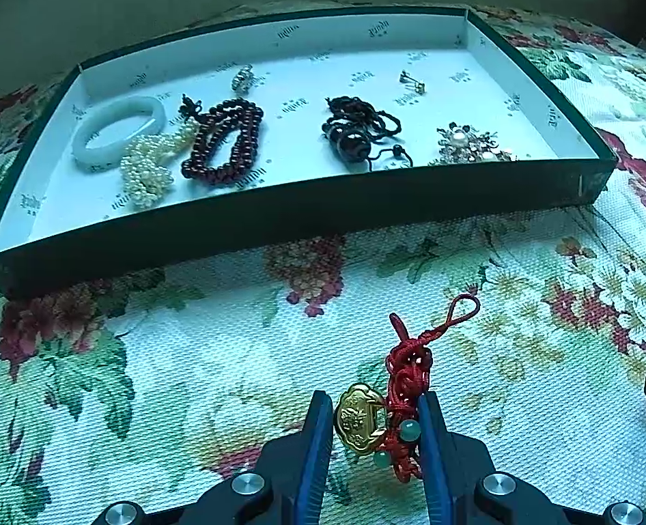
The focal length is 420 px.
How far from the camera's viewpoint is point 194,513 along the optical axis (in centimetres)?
6.6

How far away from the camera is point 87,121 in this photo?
0.861 ft

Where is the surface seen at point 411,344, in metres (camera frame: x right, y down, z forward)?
(0.027, 0.025, 0.123)

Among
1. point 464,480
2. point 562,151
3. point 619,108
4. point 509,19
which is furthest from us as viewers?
point 509,19

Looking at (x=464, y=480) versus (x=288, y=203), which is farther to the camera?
(x=288, y=203)

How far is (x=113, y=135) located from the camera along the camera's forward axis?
10.27 inches

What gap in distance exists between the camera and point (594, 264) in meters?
0.177

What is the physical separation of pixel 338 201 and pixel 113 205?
0.132 m

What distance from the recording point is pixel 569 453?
0.125 meters

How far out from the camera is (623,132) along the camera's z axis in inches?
9.86

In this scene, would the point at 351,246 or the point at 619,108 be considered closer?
the point at 351,246

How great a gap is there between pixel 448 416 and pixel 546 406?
4.0 cm

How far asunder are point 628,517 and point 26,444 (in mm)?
208

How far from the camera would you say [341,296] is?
173mm

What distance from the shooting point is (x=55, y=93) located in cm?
25.4

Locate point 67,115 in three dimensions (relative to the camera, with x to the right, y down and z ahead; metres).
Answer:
(-0.199, -0.117, 0.268)

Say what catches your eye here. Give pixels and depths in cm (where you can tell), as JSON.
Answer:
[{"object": "pale bangle", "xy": [119, 131]}, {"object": "dark red bead bracelet", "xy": [223, 141]}, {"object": "red knotted cord", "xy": [409, 375]}, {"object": "pearl brooch", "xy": [467, 143], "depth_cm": 21.2}, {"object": "pearl strand", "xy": [144, 168]}, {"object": "floral bedspread", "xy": [615, 244], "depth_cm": 18.5}]

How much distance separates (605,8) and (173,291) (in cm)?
82.2
